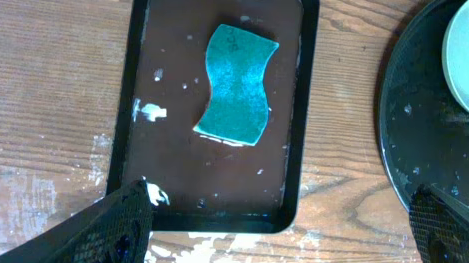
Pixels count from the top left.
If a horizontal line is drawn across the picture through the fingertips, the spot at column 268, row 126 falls above it.
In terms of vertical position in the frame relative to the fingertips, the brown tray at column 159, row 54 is further up.
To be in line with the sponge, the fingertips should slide 5 centimeters left.
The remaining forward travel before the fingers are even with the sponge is 24 centimeters.
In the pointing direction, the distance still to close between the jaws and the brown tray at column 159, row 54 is 25 centimeters.
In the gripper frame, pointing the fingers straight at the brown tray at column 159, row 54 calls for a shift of 13 centimeters left and 5 centimeters down.
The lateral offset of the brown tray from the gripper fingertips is 13 centimeters left.
